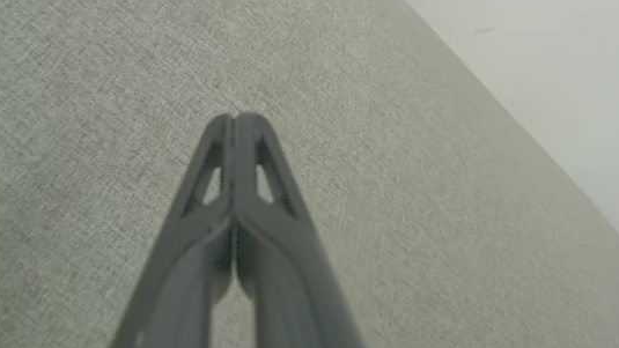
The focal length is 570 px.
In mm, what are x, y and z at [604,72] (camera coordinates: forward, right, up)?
(673, 334, 118)

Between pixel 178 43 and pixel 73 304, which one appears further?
pixel 178 43

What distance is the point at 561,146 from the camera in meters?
0.74

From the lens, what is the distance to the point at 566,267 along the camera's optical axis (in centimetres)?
40.3

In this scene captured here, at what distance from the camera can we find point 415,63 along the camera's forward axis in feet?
1.23

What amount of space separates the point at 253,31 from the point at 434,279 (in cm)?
13.8

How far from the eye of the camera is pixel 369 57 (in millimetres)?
318

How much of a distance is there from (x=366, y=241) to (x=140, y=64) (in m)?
0.12

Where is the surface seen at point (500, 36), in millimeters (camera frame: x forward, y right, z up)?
(653, 214, 157)

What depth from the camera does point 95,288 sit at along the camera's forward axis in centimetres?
15.1

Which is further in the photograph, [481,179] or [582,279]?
[582,279]

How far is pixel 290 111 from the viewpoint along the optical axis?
238 mm

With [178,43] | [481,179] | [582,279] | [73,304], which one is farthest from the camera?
[582,279]

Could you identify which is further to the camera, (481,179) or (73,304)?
(481,179)

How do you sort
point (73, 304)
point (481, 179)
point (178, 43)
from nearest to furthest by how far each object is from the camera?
point (73, 304) < point (178, 43) < point (481, 179)

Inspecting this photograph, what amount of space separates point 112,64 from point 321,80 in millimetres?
114

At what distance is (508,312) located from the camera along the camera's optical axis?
30.6cm

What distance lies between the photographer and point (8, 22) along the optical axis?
0.16 meters

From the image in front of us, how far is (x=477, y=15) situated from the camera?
0.64m

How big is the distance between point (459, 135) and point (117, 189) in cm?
25.7

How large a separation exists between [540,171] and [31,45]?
0.42 metres

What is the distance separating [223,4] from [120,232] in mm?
121

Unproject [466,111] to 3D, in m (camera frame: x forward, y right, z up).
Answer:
(0.407, 0.109, 0.045)
